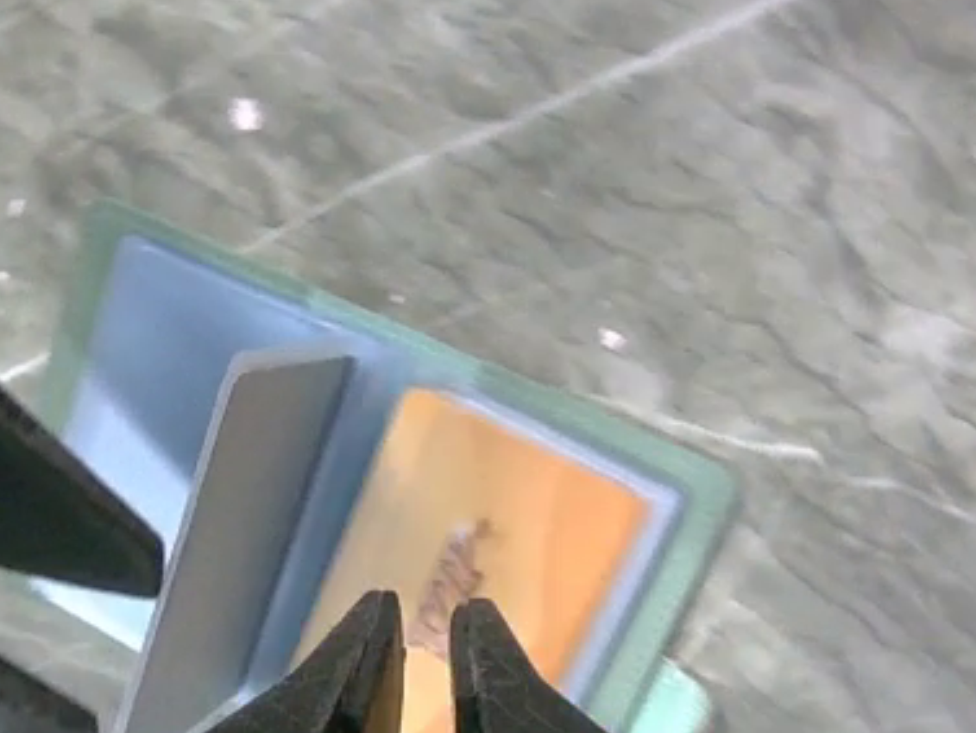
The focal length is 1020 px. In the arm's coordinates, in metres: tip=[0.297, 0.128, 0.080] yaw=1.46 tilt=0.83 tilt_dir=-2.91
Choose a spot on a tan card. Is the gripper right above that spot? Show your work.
Tan card: at (472, 508)
Going straight down, the gripper lands at: (566, 533)
Offset right in the picture ≈ -0.021 m
Offset up in the picture ≈ 0.005 m
Picture right, in the arm's axes = (cos(yaw), sin(yaw)) = (cos(1.46), sin(1.46)) = (0.111, 0.994)
Picture up, in the arm's axes = (-sin(yaw), cos(yaw)) = (-0.994, 0.111)
Move = offset right × picture right + offset up × picture up = -0.021 × (0.111, 0.994) + 0.005 × (-0.994, 0.111) = (-0.007, -0.020) m
Goal = tip + move = (0.297, 0.128) + (-0.007, -0.020) = (0.290, 0.108) m
Distance to move = √((-0.007)² + (-0.020)²) = 0.021 m
Lined up (within 0.02 m)? 0.021 ≥ 0.02, so no
